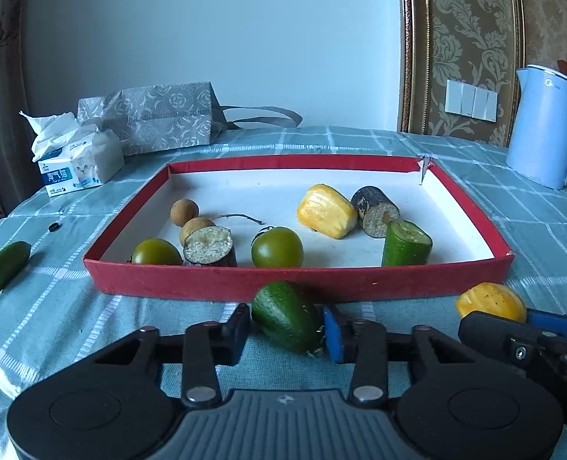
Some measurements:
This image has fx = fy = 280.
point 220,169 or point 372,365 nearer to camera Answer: The nearer to the camera, of point 220,169 and point 372,365, is point 372,365.
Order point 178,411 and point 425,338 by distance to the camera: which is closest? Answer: Of point 425,338 and point 178,411, the one nearer the lens is point 178,411.
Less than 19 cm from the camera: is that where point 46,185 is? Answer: No.
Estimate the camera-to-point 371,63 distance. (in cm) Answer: Measured from the camera, point 371,63 is 63.2 cm away.
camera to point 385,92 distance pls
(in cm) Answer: Point 385,92 sits 66.6 cm from the camera.
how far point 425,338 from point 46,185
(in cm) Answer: The actual distance between point 425,338 and point 46,185 is close to 54.4 cm.
